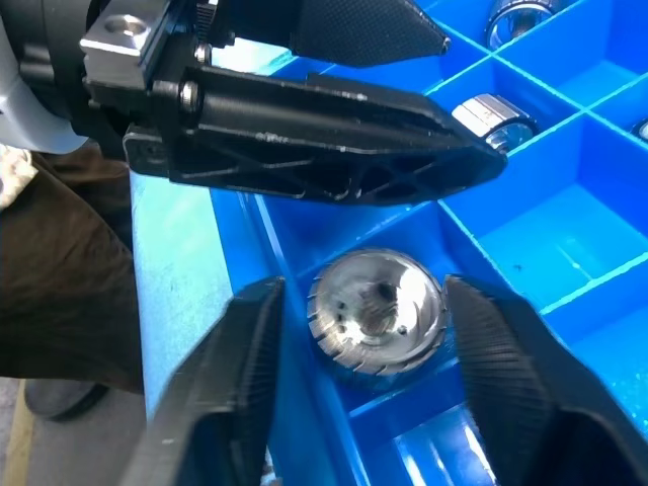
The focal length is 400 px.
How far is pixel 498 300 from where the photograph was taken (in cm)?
8.2

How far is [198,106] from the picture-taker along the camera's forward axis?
79 millimetres

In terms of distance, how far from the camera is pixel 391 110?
8.4cm

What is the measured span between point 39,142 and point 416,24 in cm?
11.2

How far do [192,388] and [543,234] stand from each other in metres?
0.134

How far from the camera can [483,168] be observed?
95 millimetres

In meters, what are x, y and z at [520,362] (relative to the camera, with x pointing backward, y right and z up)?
(-0.068, 0.034, -0.021)

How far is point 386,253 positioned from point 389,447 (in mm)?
58

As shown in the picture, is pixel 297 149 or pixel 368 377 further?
pixel 368 377

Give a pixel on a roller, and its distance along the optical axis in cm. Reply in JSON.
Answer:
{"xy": [376, 308], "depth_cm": 11.9}

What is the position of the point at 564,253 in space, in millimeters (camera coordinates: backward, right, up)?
(-140, 87, -4)

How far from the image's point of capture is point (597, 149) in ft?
0.438

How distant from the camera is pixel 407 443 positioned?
0.390 ft

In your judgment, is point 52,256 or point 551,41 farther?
point 52,256

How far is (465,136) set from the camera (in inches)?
3.43

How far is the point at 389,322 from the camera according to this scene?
11.6cm

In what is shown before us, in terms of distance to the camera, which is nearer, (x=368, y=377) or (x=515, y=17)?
(x=368, y=377)

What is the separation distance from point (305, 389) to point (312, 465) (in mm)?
20
